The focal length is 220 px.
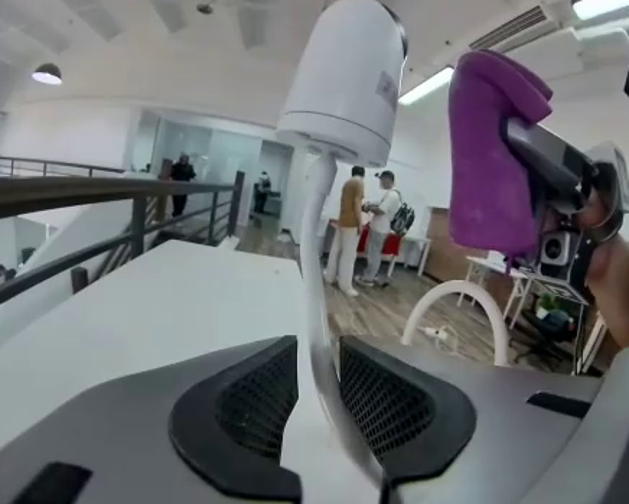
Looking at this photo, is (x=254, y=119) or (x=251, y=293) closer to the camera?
(x=251, y=293)

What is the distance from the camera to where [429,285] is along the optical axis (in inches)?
145.85

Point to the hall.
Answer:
(355, 226)

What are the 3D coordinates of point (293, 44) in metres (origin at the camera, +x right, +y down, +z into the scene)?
(-0.389, -3.620, 2.840)

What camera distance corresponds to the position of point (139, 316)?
415 mm

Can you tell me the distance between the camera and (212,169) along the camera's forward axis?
5146 mm

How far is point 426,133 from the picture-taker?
409.2cm

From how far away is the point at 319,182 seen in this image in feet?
0.441

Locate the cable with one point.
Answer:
(319, 296)

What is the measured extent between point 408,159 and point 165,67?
5.382 metres

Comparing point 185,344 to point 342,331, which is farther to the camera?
point 342,331

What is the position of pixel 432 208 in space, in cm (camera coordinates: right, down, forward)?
(257.1, -91.3, 434.6)

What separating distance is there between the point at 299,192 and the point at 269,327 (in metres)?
4.852

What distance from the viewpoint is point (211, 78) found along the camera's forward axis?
315.2 centimetres

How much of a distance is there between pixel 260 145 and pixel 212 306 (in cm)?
560.7

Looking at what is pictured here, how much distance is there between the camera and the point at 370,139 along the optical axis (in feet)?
0.351

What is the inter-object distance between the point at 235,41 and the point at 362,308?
4.974 m

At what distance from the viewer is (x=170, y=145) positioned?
4.772 metres

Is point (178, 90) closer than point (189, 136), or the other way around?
point (178, 90)
